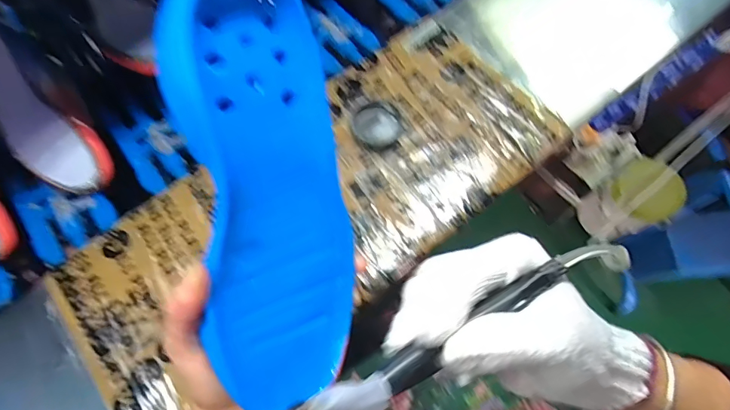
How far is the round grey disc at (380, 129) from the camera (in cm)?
50.1
